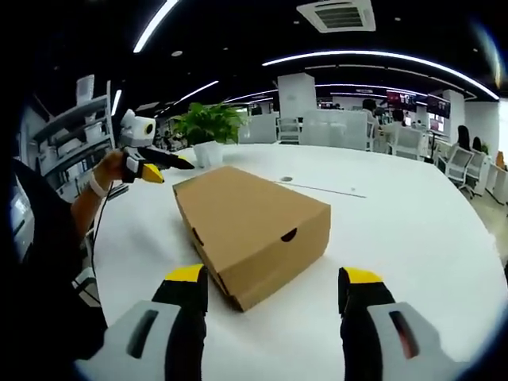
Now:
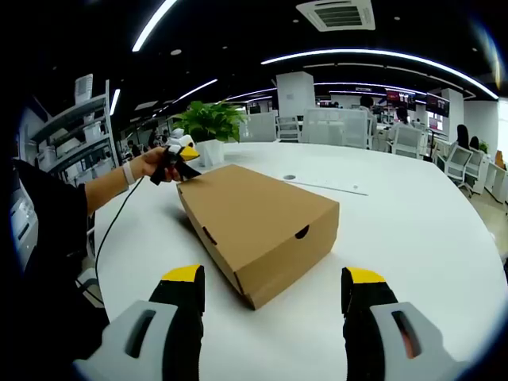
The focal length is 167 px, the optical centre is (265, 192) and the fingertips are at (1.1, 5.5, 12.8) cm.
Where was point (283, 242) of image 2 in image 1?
[269, 244]
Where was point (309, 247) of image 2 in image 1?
[300, 249]
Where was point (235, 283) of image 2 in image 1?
[221, 285]
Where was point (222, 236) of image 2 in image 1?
[210, 237]
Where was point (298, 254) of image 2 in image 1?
[288, 256]
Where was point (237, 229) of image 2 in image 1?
[225, 231]
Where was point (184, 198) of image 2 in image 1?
[178, 200]
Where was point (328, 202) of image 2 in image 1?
[319, 204]
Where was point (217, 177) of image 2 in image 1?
[211, 179]
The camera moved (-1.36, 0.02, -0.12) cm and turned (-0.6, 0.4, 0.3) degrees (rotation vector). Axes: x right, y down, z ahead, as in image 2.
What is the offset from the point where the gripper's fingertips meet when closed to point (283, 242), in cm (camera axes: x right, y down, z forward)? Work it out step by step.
Same point in image 1: (269, 244)
Lens distortion: small
Without the rotation = (269, 244) rotated by (0.6, -0.4, -0.3) degrees = (268, 242)
Parallax in x = 268 - 283 = -15 px
Pixels from centre = 268 - 265 = 3 px
Depth = (focal length * move right - pixels from centre * move ahead) / parallax = (167 * (-1.36) - 3 * (-0.12)) / (-15) = (-227.12 - (-0.36)) / (-15) = -226.76 / (-15) = 15.1 cm
Right of the camera ≈ 1.7 cm
Down from the camera ≈ 4.7 cm
From the fingertips = (right, down, depth) - fingertips = (1.7, 4.7, 15.1) - (1.1, 5.5, 12.8) = (0.6, -0.8, 2.3) cm
Would the fingertips close on that exact spot? no
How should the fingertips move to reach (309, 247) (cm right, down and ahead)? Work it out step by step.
Same point in image 1: (300, 249)
Lens distortion: too large to triangulate
Depth ≈ 18.7 cm
Right of the camera ≈ 5.3 cm
Down from the camera ≈ 6.5 cm
From the fingertips = (right, down, depth) - fingertips = (5.3, 6.5, 18.7) - (1.1, 5.5, 12.8) = (4.2, 1.0, 5.9) cm
Would the fingertips close on that exact spot? no
